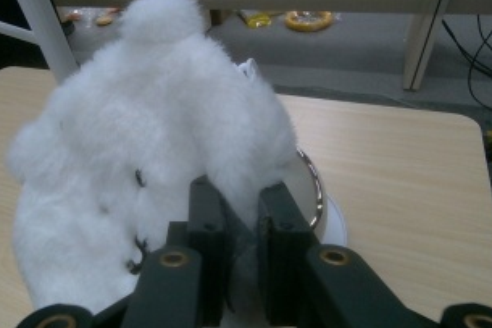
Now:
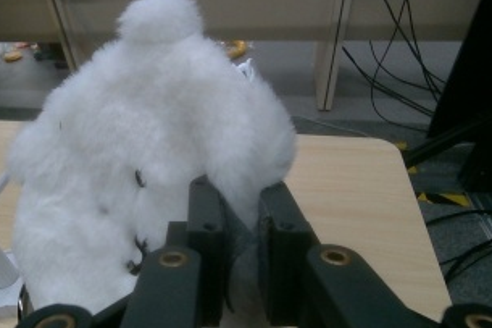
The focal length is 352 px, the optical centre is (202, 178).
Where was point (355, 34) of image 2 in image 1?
[459, 7]
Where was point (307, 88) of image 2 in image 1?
[394, 65]
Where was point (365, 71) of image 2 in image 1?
[466, 49]
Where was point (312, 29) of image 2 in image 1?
[408, 1]
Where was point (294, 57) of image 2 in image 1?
[384, 31]
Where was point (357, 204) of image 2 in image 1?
[425, 171]
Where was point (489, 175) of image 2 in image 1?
out of view
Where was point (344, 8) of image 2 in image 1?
out of view
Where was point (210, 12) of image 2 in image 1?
out of view
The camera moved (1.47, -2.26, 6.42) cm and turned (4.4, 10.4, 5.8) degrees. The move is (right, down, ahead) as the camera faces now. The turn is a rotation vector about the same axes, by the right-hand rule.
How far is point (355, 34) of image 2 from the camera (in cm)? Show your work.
In image 1: (459, 7)
Lens distortion: small
With the camera's turn undone = (459, 7) rotated by (-4.4, -10.4, -5.8) degrees = (351, 35)
Disparity in x = 351 - 355 = -4 px, too small to triangulate
Depth: about 139.1 cm
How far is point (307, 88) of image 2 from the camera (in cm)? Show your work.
In image 1: (394, 65)
Lens distortion: small
With the camera's turn undone = (394, 65) rotated by (-4.4, -10.4, -5.8) degrees = (305, 87)
Disparity in x = 305 - 307 = -2 px, too small to triangulate
Depth: about 183.6 cm
